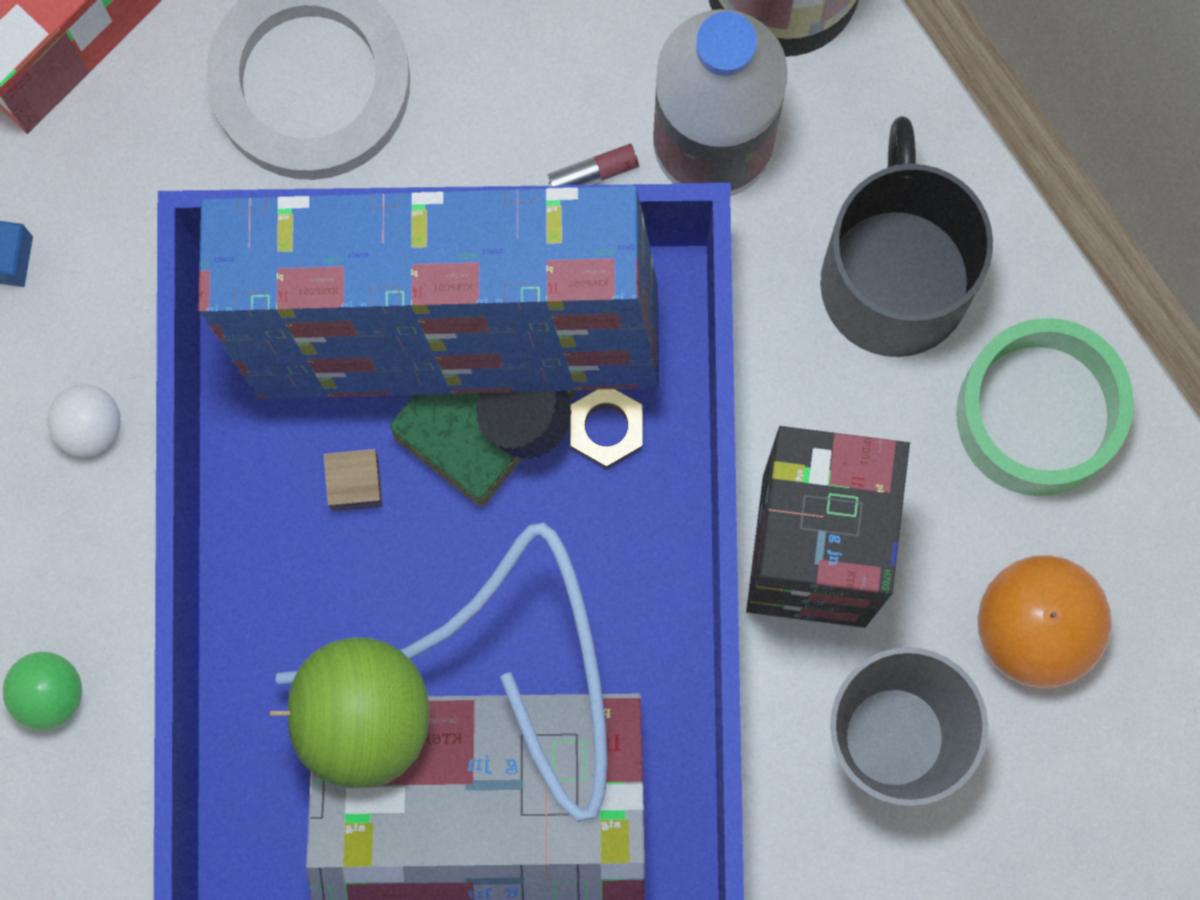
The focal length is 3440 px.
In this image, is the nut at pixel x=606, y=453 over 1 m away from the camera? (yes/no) yes
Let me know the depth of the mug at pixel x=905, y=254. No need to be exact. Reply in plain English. The camera's distance to the mug at pixel x=905, y=254 comes out to 1.9 m.
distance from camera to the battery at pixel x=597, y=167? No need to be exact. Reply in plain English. The z-distance from the camera to the battery at pixel x=597, y=167 is 1.9 m.
